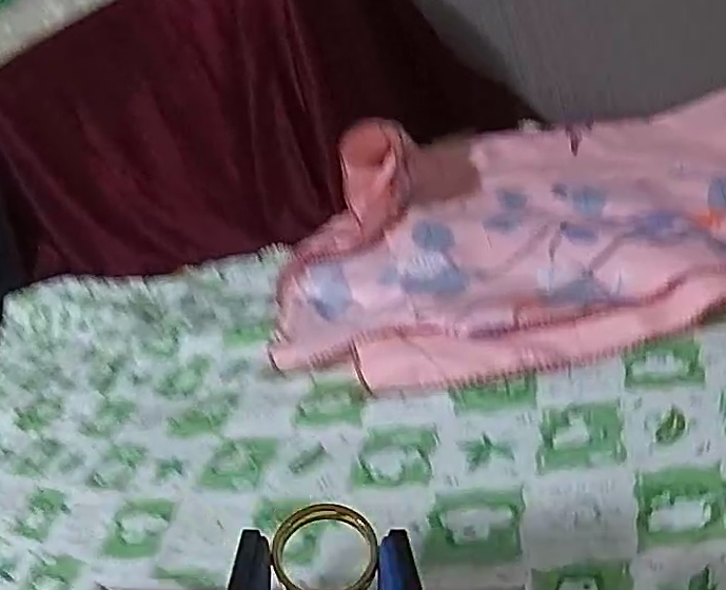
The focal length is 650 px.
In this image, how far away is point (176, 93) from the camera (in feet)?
1.83

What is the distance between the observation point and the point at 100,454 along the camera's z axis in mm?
408

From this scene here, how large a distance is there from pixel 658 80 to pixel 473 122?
214 mm

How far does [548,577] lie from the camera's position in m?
0.24

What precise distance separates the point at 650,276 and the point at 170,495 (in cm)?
31.0

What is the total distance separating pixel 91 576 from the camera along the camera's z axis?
1.007ft

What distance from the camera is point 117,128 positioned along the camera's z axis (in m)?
0.59

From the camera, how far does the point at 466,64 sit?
66.2 centimetres

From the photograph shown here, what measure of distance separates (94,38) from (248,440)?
424 millimetres

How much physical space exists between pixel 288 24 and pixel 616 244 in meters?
0.31

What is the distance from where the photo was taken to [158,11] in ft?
1.71

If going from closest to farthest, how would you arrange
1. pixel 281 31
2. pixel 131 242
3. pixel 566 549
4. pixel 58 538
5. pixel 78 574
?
pixel 566 549, pixel 78 574, pixel 58 538, pixel 281 31, pixel 131 242

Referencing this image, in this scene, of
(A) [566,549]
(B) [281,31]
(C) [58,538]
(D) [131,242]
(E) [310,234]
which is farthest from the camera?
(D) [131,242]

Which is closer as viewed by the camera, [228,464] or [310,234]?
[228,464]

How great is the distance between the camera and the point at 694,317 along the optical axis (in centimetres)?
33.1

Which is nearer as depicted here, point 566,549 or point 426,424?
point 566,549

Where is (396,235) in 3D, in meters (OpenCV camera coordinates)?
(0.026, -0.046, 0.499)

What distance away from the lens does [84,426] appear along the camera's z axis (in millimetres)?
449

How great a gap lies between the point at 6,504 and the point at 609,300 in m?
0.42

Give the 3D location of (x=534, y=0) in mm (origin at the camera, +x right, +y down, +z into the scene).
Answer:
(184, -320, 629)

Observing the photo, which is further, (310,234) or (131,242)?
(131,242)

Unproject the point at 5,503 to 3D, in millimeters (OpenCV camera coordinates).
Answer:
(-255, 142, 394)

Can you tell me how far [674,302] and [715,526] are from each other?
14.8 cm
